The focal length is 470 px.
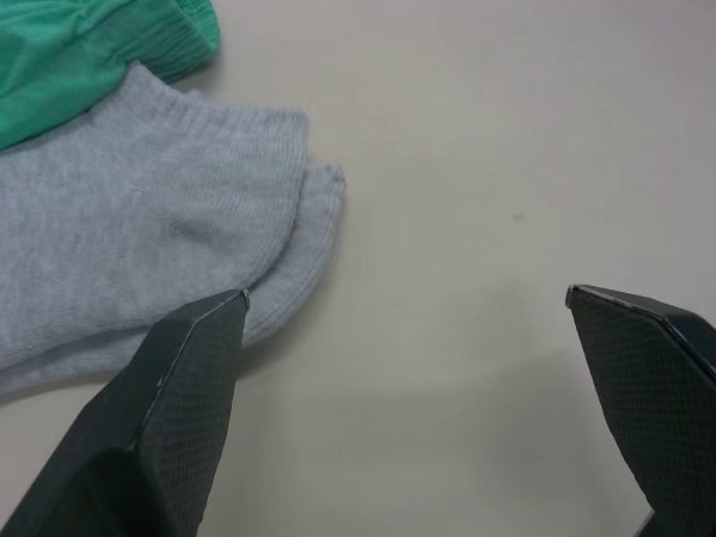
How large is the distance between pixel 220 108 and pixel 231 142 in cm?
1.7

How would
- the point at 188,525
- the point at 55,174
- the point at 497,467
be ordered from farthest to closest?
the point at 55,174 → the point at 497,467 → the point at 188,525

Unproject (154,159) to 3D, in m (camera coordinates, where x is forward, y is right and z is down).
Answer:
(0.140, -0.061, -0.032)

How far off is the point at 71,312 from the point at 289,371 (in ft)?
0.182

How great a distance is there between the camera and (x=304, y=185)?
5.33 inches

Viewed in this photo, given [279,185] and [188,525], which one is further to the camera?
[279,185]

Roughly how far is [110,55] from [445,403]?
0.492 ft

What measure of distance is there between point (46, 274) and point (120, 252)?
1.9 cm

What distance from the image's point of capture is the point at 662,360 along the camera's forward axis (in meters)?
0.070

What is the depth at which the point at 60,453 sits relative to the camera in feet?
0.182

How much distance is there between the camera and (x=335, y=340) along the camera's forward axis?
123 millimetres

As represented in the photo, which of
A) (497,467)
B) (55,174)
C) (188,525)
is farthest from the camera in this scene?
(55,174)

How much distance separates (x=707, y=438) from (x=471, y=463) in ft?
0.168

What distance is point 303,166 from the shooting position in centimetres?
13.6

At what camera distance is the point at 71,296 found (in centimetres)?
11.7

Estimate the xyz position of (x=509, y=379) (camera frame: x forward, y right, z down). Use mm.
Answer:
(111, 36, 26)

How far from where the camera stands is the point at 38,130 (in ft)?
0.490

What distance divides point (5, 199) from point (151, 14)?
7.4 centimetres

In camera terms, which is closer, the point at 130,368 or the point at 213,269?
the point at 130,368

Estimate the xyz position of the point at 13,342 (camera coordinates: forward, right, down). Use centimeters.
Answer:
(11.2, -8.3, 1.8)

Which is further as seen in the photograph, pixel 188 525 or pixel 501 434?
pixel 501 434

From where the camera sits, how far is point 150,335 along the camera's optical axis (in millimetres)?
72

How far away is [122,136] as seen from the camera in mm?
147
